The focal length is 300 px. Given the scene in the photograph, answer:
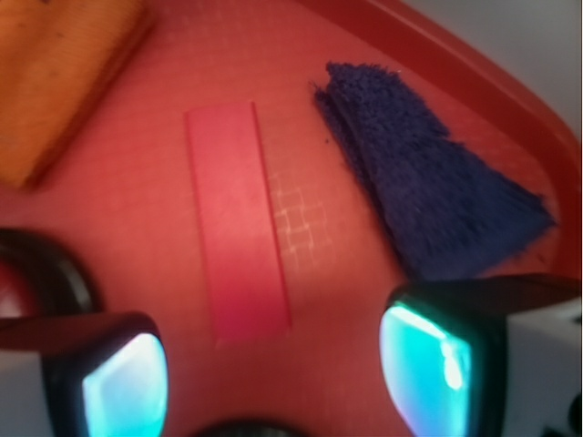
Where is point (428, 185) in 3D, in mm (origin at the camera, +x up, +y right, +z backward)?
(16, 64, -125)

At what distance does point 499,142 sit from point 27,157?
0.217 meters

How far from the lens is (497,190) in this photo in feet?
0.410

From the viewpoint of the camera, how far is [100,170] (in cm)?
12.7

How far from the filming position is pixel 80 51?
12.0 cm

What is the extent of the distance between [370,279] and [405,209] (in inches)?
1.33

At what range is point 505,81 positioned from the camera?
0.430 ft

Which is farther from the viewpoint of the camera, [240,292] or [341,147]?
[341,147]

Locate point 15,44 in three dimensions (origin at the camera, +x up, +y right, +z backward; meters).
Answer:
(0.079, -0.115, -0.116)

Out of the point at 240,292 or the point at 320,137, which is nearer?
the point at 240,292

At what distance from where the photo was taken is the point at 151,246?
12.5cm

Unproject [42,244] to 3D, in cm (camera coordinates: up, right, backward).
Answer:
(-0.8, -9.2, -11.2)

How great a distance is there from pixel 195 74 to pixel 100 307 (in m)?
0.111

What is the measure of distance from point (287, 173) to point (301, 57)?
0.190ft

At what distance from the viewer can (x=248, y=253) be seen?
113 millimetres

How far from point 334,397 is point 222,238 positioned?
8.2 centimetres

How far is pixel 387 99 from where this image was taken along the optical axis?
0.415ft

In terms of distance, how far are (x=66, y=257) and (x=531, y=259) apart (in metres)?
0.209

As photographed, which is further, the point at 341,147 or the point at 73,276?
the point at 341,147

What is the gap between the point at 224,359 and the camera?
12.3 cm

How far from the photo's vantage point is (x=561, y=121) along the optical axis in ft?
0.428
